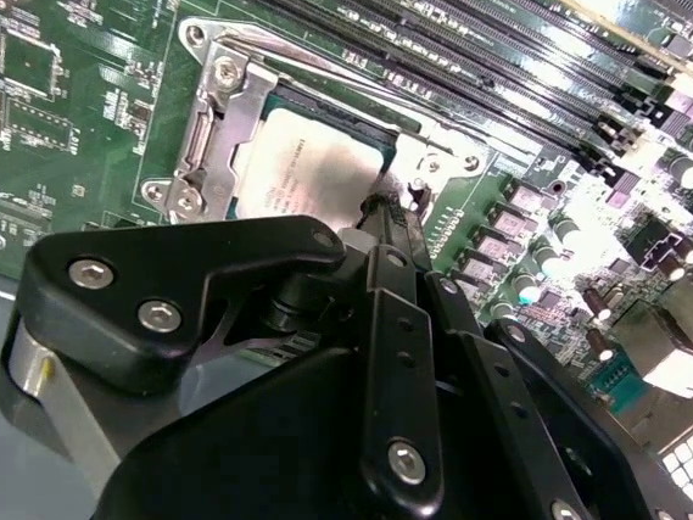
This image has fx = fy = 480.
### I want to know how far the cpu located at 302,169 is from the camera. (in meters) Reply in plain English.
Along the camera's viewing axis, the cpu located at 302,169 is 0.156m out.

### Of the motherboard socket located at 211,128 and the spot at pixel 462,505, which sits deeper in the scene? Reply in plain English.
Of the motherboard socket located at 211,128 and the spot at pixel 462,505, the more remote from the camera is the motherboard socket located at 211,128.

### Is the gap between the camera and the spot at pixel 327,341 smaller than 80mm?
no

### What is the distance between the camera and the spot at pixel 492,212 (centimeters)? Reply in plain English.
The estimated depth of the spot at pixel 492,212 from the camera is 16.9cm.

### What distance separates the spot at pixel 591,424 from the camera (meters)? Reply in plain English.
The distance from the camera to the spot at pixel 591,424 is 0.099m.

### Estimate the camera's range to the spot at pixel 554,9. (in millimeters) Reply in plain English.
The spot at pixel 554,9 appears at a camera distance of 133mm.

